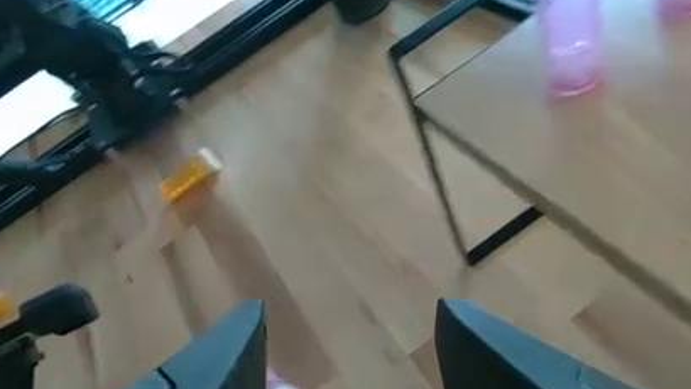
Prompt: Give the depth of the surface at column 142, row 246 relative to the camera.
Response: 53.8 centimetres.

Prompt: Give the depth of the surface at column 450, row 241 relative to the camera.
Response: 41.1 centimetres.

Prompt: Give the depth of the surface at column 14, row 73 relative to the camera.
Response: 92.8 centimetres.

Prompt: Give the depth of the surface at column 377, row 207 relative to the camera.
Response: 45.9 centimetres.

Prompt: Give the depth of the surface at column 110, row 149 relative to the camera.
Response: 68.7 centimetres.

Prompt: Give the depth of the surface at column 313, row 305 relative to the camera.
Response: 41.5 centimetres.

